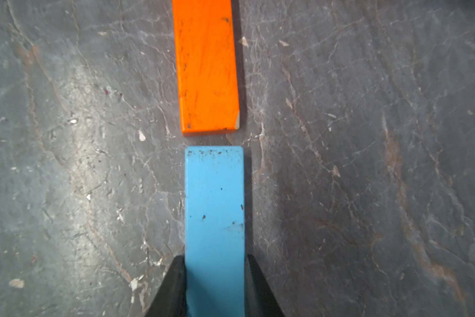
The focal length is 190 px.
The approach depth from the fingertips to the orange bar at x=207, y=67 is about 0.039 m.
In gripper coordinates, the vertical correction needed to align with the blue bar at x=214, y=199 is 0.034 m up.
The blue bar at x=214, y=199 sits 0.036 m from the gripper's fingertips.
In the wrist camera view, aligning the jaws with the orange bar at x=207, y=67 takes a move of 0.005 m to the left and 0.086 m up.
